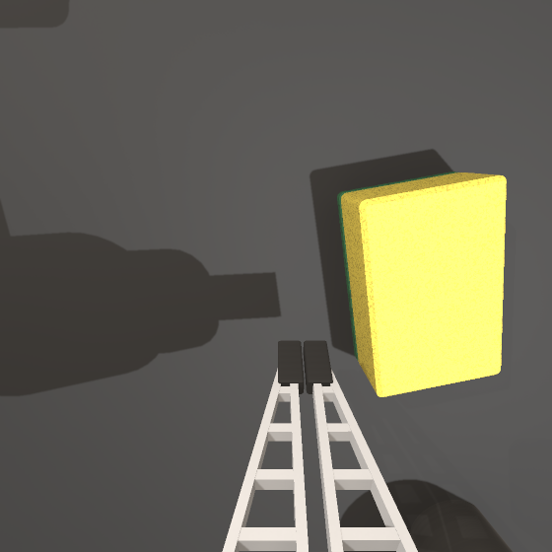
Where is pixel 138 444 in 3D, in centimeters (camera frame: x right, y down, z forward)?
(-7.6, 9.3, 20.9)

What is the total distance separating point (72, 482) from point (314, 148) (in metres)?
0.223

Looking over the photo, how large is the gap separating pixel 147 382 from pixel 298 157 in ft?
0.451

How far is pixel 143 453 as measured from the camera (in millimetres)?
211

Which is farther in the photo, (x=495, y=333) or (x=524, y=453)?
(x=524, y=453)

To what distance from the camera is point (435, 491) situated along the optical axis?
240mm

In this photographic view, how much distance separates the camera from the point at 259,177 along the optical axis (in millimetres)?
171

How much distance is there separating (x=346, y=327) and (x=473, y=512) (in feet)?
0.505

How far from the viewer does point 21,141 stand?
15.8cm

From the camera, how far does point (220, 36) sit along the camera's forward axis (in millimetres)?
153

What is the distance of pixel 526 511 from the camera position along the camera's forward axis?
0.254 m

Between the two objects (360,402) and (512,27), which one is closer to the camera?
(512,27)

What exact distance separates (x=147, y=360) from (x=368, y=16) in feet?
0.614

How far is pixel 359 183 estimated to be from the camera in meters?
0.176

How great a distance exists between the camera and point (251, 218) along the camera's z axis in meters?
0.176

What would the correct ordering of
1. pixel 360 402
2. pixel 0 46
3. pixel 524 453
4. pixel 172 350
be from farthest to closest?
pixel 524 453 → pixel 360 402 → pixel 172 350 → pixel 0 46

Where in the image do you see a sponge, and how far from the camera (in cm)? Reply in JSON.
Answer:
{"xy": [425, 278], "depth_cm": 15.3}

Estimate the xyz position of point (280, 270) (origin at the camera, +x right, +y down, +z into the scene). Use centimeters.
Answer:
(0.2, -0.3, 18.6)
